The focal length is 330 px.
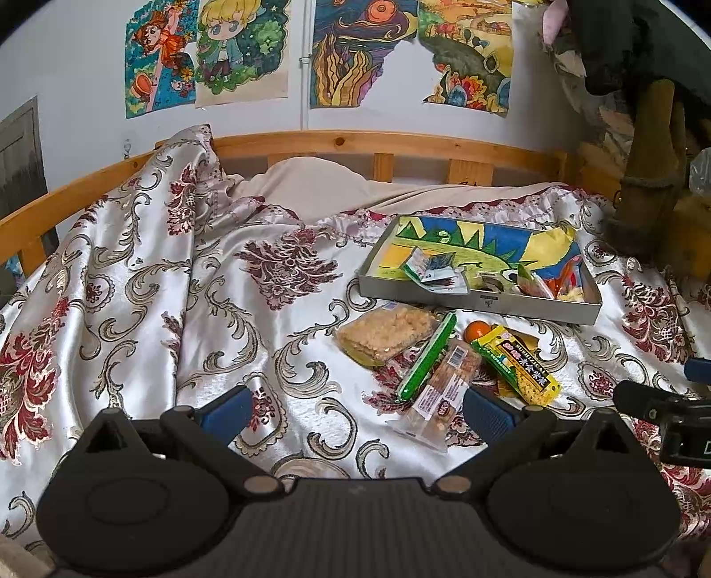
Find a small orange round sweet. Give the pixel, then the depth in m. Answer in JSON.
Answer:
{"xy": [478, 330], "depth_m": 0.364}

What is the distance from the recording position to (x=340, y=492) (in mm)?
58

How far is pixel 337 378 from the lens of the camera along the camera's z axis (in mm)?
331

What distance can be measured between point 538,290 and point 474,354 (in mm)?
144

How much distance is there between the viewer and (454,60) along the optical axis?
63.4cm

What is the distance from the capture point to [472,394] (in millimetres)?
129

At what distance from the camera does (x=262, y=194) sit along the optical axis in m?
0.622

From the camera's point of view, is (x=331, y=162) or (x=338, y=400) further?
(x=331, y=162)

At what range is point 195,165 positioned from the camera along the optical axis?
1.679 ft

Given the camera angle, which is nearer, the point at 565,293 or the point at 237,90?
the point at 565,293

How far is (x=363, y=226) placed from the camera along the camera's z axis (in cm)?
62.8

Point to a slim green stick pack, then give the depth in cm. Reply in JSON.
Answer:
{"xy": [428, 355], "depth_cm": 34.8}

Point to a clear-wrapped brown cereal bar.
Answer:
(445, 391)

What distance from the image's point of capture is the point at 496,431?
104mm

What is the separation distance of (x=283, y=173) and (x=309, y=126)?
183 millimetres

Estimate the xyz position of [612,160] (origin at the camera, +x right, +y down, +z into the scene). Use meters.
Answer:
(0.598, -0.351, 0.547)

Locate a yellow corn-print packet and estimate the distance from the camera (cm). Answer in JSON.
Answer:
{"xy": [517, 367], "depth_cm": 31.9}

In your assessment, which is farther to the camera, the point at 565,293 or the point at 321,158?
the point at 321,158

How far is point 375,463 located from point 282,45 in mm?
880

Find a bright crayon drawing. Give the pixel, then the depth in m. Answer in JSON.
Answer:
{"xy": [483, 256], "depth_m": 0.548}

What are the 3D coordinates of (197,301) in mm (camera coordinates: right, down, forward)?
(-213, -9, 397)

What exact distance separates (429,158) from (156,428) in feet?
2.633
